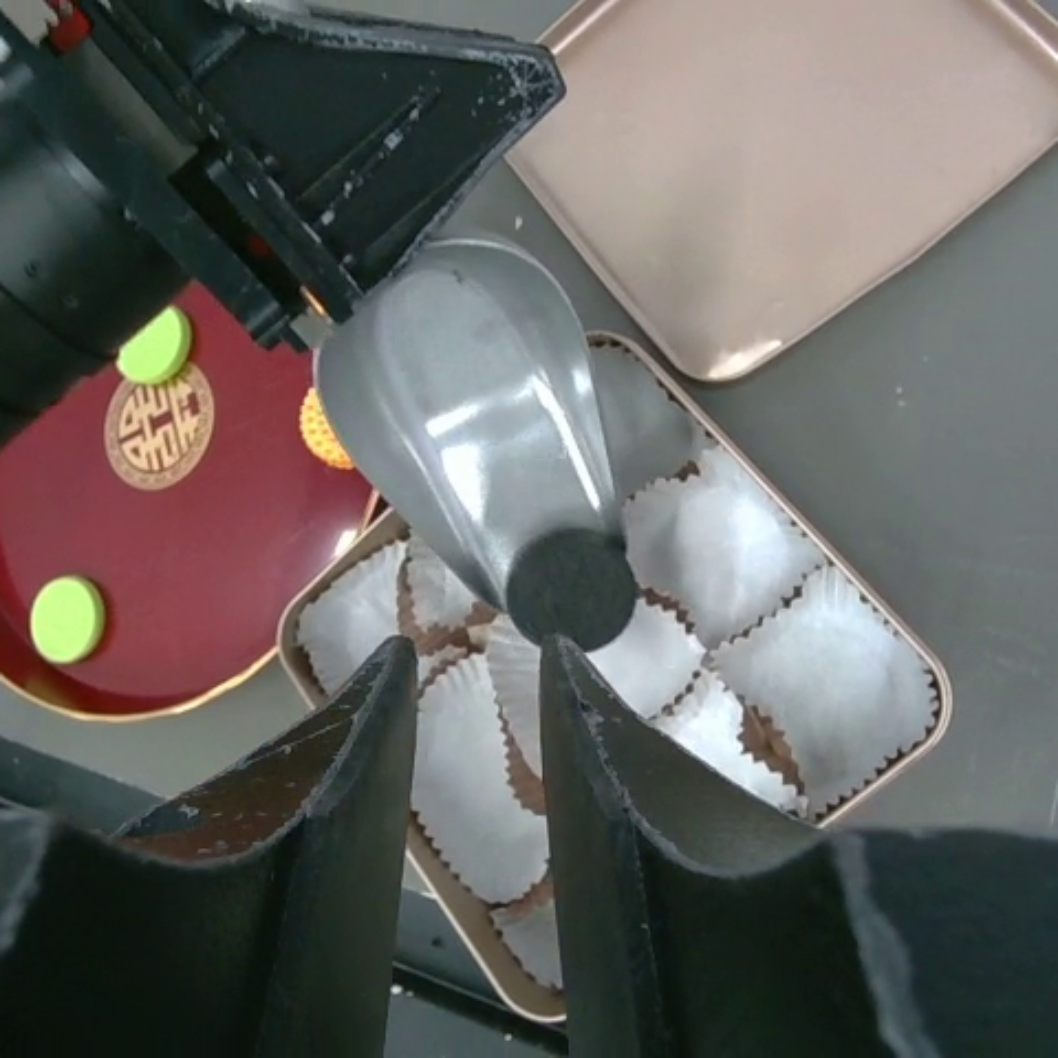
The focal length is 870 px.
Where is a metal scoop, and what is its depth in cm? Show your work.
Pixel: (472, 422)
Edge pixels: (392, 282), (565, 527)
Span in pixels = √((565 - 392)² + (527 - 282)²) = 300 px
Actual span ≈ 8.3 cm
Distance from the camera = focal length · actual span / span in pixels = 870 · 8.3 / 300 = 24.1 cm
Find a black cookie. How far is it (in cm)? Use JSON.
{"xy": [576, 583], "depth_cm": 25.1}
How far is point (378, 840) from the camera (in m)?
0.091
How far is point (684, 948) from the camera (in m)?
0.051
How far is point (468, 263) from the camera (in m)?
0.235
